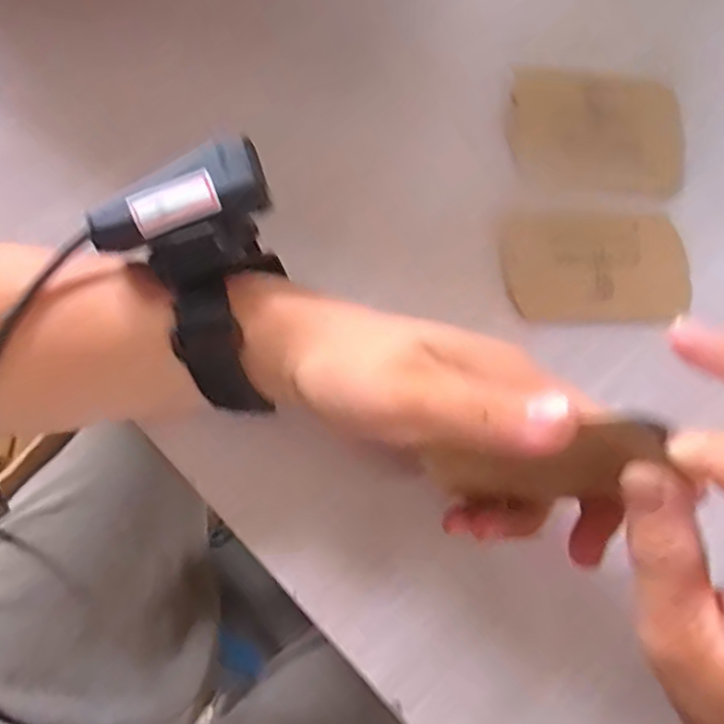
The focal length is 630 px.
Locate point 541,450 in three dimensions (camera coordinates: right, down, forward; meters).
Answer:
(0.055, 0.027, 0.193)

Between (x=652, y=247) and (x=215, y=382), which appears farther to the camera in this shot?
(x=652, y=247)

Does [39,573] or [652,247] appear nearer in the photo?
[652,247]

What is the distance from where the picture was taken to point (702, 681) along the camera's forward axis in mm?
191

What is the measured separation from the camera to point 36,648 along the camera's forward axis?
0.442 m

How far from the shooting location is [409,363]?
218 mm

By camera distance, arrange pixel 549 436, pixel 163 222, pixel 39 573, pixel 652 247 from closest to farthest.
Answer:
pixel 549 436
pixel 163 222
pixel 652 247
pixel 39 573

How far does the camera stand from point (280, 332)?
247 millimetres

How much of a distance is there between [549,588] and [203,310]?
0.650ft

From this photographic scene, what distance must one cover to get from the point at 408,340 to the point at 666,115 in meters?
0.228

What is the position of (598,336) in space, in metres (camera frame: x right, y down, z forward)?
(0.121, -0.013, 0.321)

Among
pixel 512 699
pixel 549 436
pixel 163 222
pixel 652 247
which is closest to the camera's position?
pixel 549 436

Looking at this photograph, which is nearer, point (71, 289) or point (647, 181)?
point (71, 289)

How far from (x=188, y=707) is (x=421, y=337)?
1.335 ft

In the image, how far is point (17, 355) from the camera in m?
0.258

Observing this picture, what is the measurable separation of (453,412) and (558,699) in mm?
161

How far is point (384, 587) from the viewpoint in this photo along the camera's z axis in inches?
11.45

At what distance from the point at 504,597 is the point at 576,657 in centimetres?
4.0

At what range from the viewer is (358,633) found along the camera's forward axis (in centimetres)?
28.4

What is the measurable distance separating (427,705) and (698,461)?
16.8 centimetres

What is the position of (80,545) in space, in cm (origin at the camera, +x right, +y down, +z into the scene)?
(-20.8, 13.5, 46.4)

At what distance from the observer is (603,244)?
33.0cm

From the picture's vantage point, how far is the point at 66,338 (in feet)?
0.846
